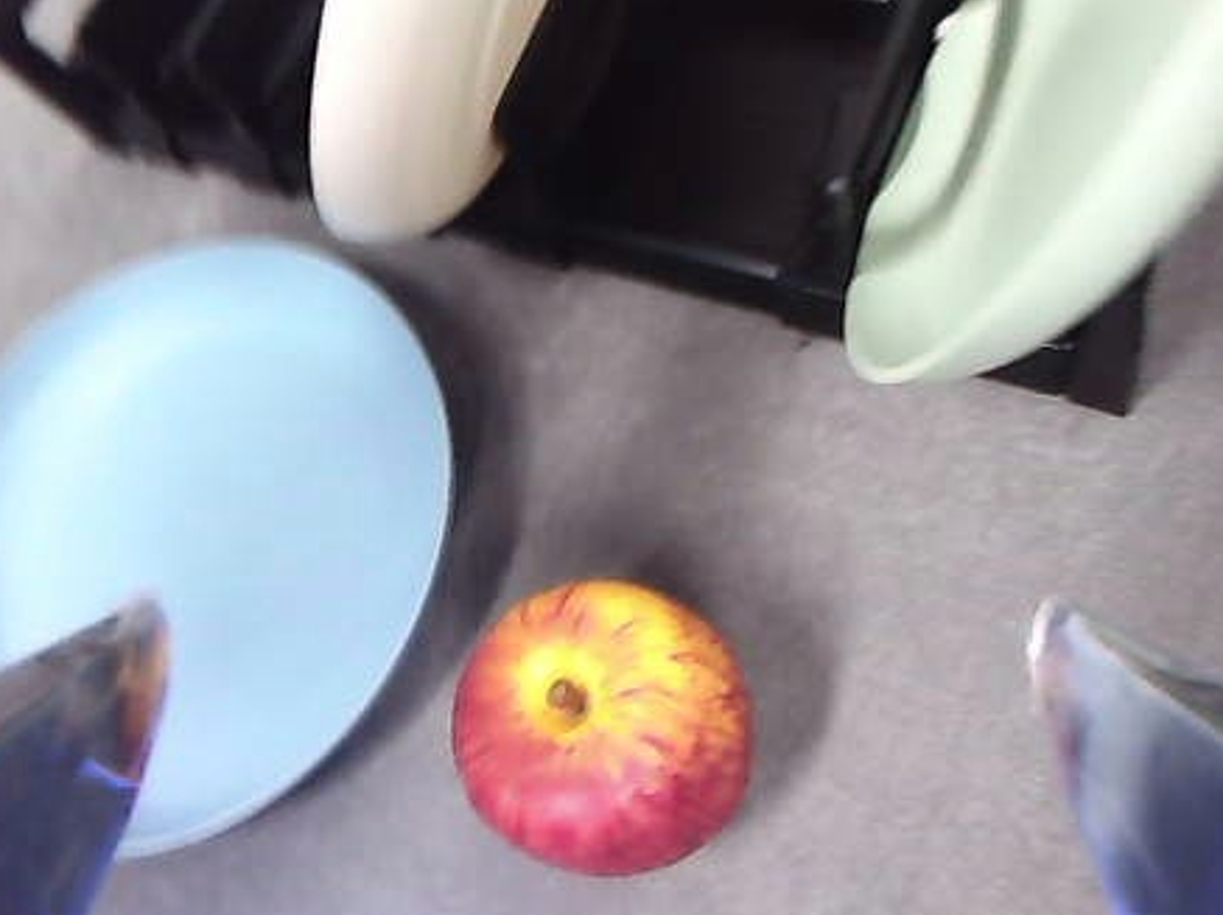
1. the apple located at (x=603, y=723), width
7.2 cm.
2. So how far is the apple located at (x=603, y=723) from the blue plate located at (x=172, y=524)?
19.8 cm.
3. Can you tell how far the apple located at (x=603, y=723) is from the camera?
29.4 cm.
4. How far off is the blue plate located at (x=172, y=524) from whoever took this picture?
42.5 cm.
